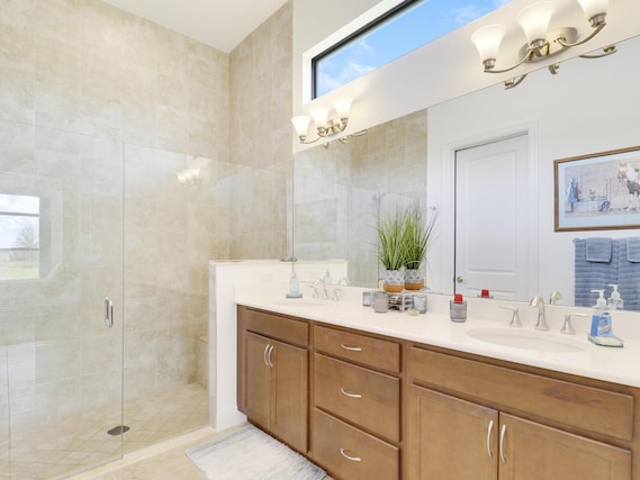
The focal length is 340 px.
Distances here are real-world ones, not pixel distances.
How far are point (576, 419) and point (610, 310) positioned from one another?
0.59 m

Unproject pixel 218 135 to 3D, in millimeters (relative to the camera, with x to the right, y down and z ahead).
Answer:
(-1043, -1073, 3477)

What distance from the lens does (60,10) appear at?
258 centimetres

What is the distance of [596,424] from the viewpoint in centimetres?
99

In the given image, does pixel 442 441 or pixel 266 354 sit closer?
pixel 442 441

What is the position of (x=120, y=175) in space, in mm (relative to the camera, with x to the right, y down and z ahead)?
(-1381, -444, 2321)

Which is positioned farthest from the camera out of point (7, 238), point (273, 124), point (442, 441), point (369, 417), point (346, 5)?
point (273, 124)

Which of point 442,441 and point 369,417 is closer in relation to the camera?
point 442,441

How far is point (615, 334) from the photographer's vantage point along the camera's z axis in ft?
4.49

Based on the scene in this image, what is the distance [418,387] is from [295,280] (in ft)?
4.43

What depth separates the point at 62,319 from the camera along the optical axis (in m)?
2.15

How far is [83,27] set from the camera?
106 inches

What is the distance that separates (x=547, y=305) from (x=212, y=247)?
2177 millimetres

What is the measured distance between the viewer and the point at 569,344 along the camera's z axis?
1.32 meters

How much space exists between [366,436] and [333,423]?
0.21 meters

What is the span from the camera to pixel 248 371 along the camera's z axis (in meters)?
2.30

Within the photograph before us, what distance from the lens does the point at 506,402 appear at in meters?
1.15

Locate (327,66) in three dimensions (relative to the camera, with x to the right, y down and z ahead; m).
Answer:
(0.06, -1.38, 2.73)

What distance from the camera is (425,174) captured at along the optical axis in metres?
1.97

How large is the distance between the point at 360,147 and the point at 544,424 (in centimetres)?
179

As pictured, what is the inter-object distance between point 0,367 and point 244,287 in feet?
4.88

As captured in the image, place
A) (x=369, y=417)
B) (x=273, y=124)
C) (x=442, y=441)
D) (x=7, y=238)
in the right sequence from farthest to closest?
(x=273, y=124) > (x=7, y=238) > (x=369, y=417) > (x=442, y=441)
